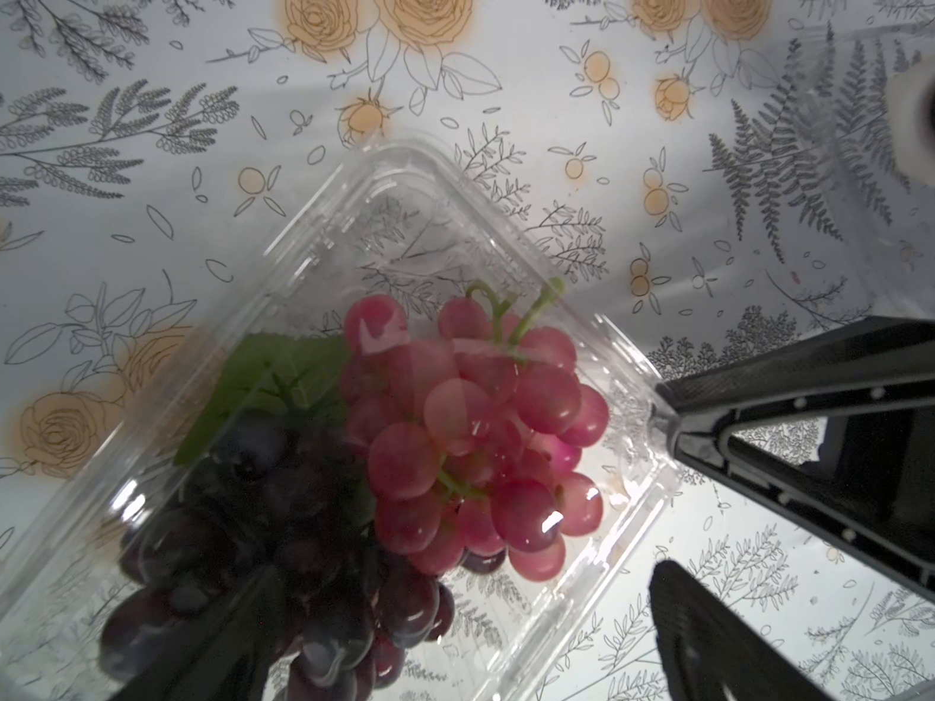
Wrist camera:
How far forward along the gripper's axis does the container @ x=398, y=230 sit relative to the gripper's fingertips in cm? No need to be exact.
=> 10 centimeters.
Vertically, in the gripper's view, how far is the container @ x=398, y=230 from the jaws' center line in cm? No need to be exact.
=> Up by 6 centimeters.
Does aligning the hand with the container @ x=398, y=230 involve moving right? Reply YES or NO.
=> NO.
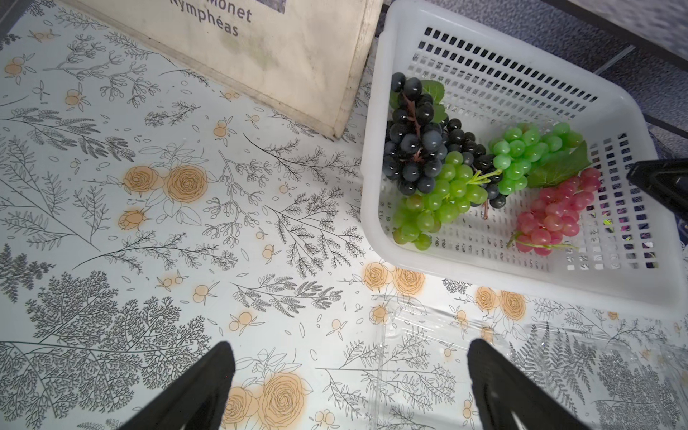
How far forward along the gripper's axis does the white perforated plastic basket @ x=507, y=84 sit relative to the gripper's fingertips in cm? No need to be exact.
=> 28 centimeters.
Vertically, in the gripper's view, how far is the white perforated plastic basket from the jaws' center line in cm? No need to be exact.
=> Up by 9 centimeters.
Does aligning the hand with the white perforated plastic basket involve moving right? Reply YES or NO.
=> YES.
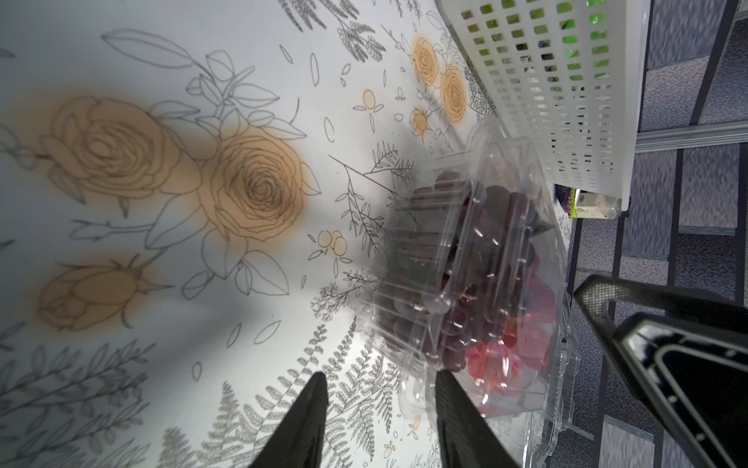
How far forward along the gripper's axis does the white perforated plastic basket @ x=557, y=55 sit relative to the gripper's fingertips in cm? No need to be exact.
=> 13 centimeters.
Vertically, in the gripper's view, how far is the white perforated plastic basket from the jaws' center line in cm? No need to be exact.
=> Up by 11 centimeters.
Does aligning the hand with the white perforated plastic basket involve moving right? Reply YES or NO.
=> YES.
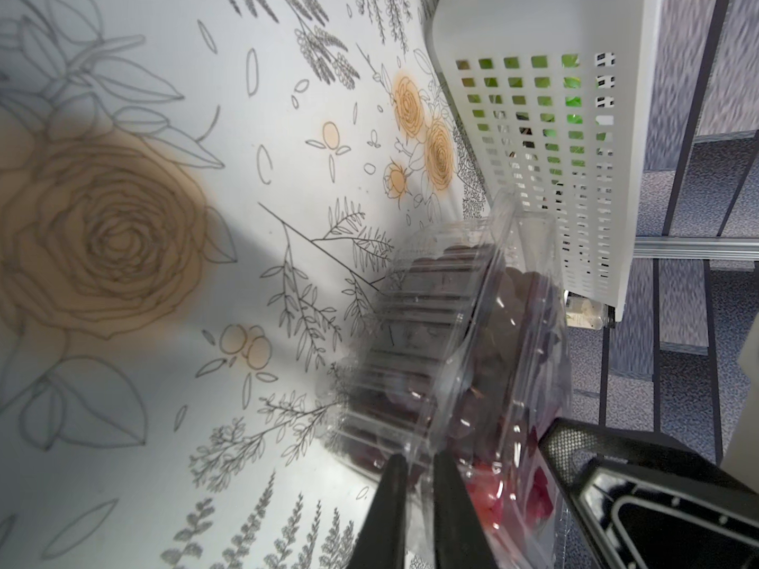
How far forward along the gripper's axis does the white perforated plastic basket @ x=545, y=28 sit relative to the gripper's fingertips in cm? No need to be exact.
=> 11 centimeters.
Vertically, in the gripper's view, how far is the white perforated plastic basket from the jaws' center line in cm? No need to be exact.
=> Up by 10 centimeters.
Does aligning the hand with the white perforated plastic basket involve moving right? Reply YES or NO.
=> YES.
